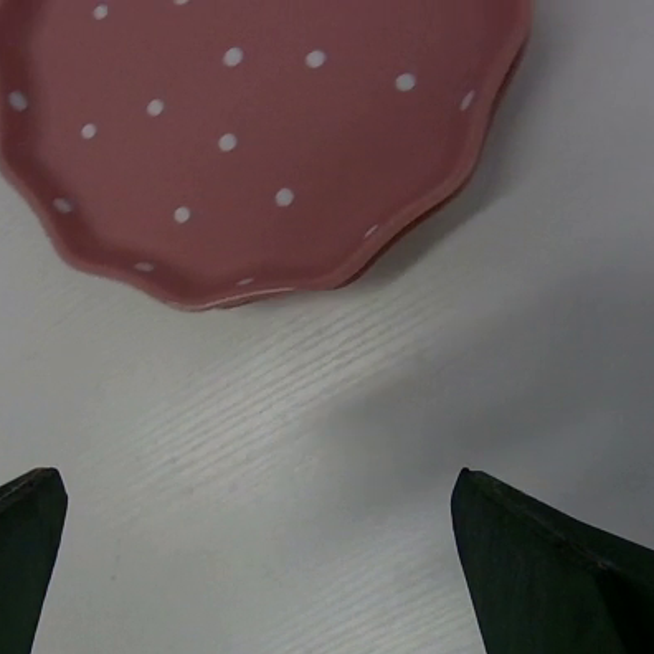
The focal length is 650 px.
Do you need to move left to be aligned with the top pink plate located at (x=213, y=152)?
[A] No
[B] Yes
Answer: B
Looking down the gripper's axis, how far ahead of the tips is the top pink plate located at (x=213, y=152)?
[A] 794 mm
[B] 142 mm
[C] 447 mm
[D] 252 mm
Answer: B
